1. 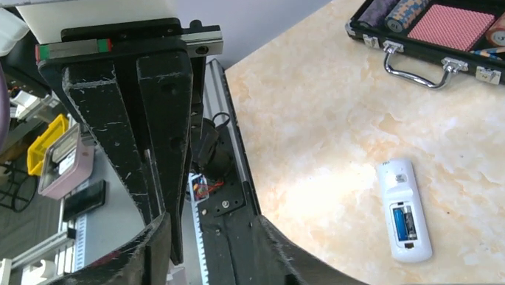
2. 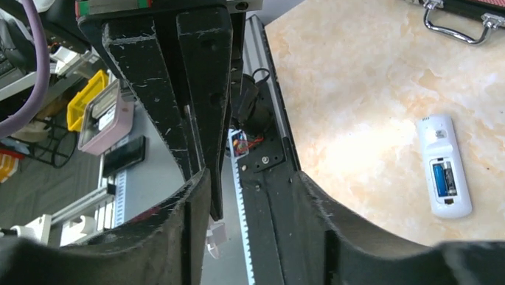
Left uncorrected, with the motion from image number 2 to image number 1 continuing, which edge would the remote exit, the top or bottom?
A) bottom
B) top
A) bottom
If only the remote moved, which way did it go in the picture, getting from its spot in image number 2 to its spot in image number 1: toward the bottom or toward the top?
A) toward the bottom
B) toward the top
A) toward the bottom
